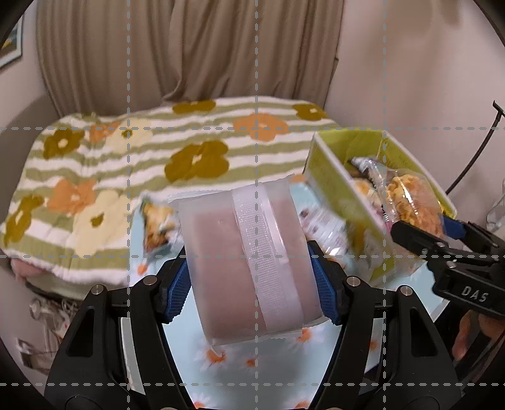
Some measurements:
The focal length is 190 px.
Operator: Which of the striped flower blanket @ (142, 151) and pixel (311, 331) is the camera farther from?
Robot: The striped flower blanket @ (142, 151).
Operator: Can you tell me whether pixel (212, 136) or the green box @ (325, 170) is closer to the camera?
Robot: The green box @ (325, 170).
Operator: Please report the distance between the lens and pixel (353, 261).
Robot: 29.8cm.
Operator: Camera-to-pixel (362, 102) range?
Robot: 91.7cm.
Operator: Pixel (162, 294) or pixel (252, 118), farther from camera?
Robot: Pixel (252, 118).
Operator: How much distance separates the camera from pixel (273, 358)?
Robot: 19.4cm.
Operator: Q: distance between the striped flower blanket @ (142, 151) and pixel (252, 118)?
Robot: 57.7cm.
